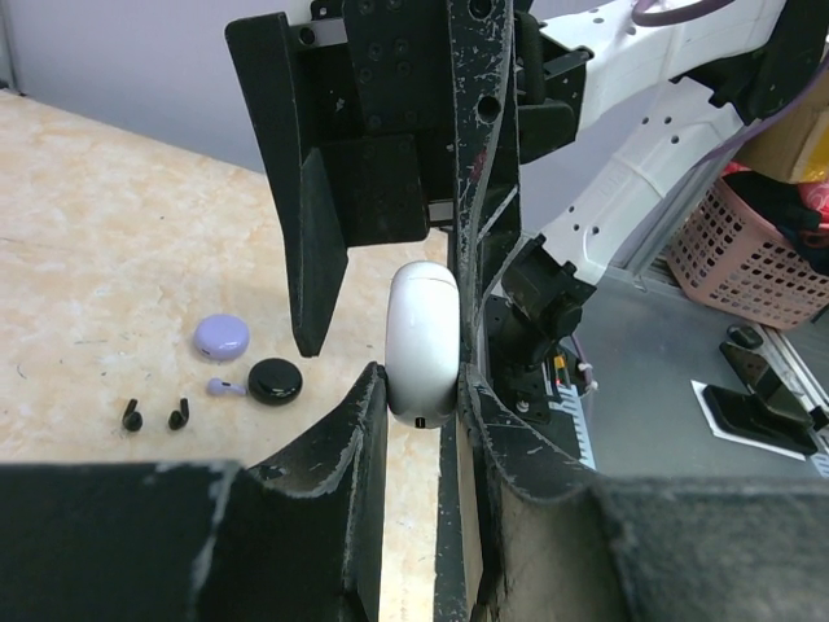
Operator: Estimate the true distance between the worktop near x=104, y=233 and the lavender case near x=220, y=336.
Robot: 20.5 cm
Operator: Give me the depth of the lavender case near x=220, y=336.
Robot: 47.4 cm
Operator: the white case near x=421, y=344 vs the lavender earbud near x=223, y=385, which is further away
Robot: The lavender earbud
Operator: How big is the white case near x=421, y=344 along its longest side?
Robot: 4.6 cm
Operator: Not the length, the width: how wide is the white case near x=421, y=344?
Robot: 2.0 cm
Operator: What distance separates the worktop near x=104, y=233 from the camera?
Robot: 54.7 cm
